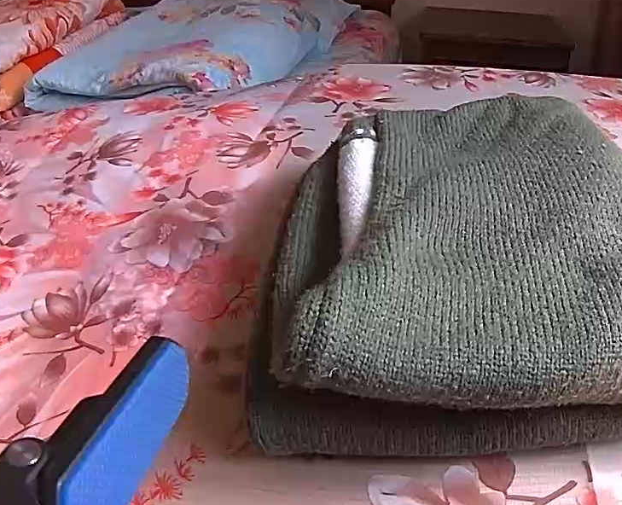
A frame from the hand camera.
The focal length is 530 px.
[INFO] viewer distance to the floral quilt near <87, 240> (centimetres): 36
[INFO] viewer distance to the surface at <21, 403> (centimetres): 25
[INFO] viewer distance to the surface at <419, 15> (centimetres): 171
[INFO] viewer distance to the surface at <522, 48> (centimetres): 137
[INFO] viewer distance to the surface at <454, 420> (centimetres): 20
